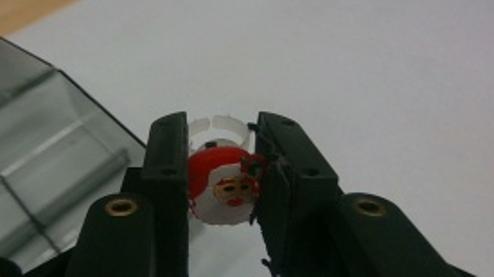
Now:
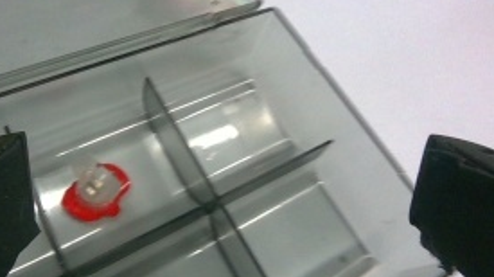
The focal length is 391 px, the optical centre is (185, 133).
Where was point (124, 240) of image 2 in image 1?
out of view
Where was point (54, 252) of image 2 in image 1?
out of view
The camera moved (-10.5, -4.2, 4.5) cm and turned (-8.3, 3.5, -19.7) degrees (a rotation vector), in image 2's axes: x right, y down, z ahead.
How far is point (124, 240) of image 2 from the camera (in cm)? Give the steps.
Match in image 1: out of view, so can't triangulate
Estimated depth ≈ 15.7 cm
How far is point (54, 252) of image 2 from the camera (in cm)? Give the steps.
Match in image 1: out of view, so can't triangulate
Estimated depth ≈ 15.0 cm
